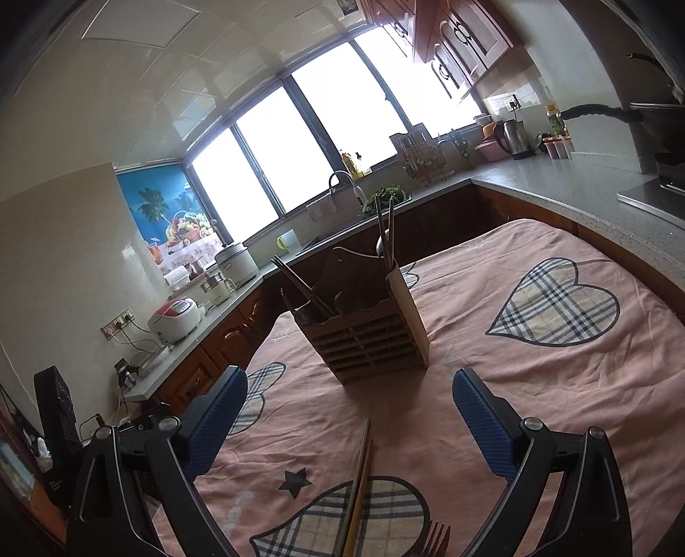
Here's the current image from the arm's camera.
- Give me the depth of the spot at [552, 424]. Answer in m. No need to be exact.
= 0.16
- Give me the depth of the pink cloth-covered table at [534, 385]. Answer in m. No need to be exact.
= 0.21
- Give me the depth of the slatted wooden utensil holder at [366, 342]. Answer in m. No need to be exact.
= 0.34
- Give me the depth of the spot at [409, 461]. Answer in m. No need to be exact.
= 0.22
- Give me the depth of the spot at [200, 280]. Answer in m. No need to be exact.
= 1.81
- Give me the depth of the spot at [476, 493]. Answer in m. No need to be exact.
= 0.15
